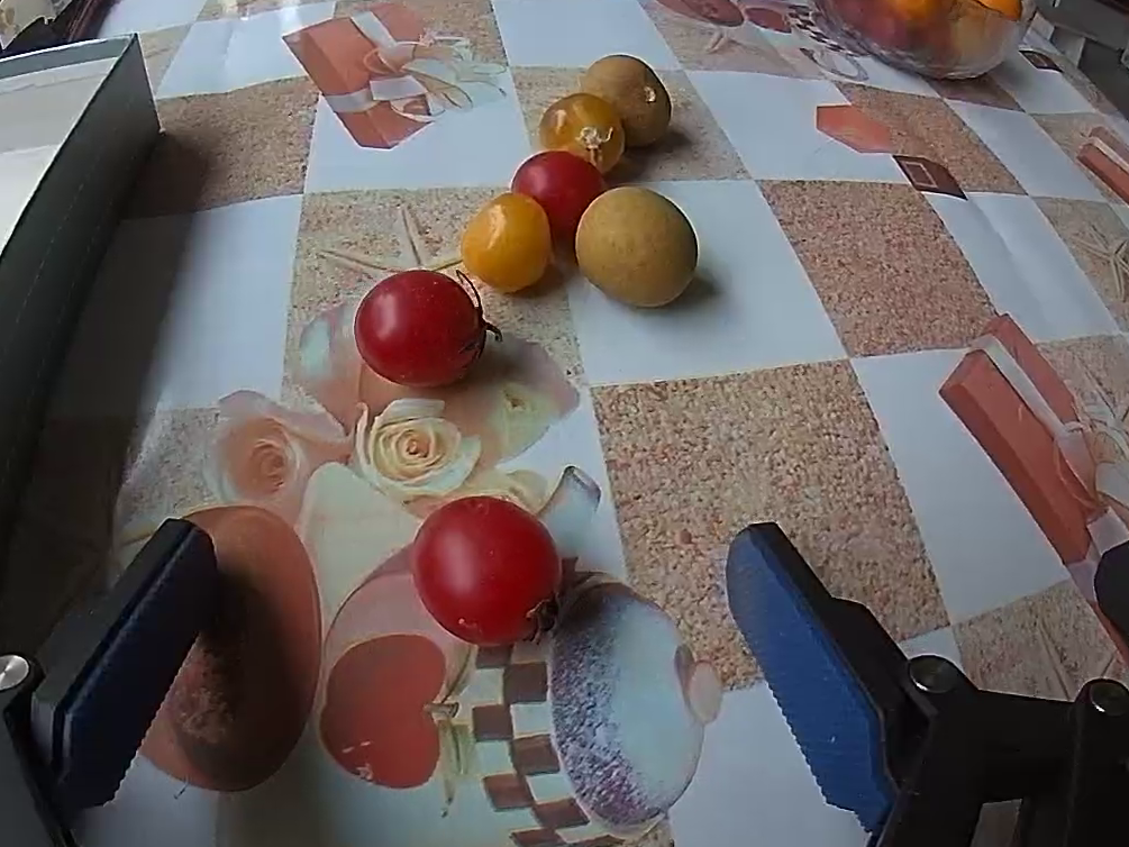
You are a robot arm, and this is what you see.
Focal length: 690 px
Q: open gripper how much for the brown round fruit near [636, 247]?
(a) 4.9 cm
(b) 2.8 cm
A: (b) 2.8 cm
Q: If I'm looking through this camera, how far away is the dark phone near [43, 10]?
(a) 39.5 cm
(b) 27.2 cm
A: (b) 27.2 cm
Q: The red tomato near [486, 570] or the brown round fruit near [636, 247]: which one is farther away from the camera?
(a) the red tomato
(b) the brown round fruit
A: (b) the brown round fruit
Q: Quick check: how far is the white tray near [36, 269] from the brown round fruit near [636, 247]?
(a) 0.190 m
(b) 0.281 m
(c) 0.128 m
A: (c) 0.128 m
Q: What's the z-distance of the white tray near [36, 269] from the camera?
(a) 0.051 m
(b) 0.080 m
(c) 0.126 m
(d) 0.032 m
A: (c) 0.126 m
